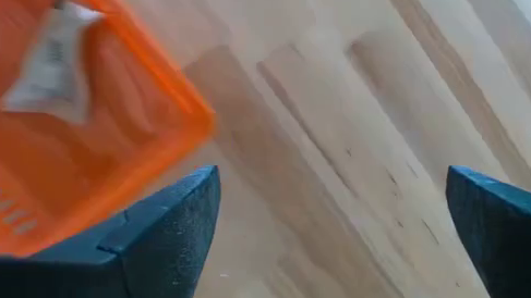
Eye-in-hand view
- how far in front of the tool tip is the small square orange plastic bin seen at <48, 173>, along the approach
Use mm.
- Close to 60 millimetres.
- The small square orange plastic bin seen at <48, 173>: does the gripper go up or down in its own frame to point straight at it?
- You'd move down.
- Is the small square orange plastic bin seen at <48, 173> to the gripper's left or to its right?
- The answer is left.
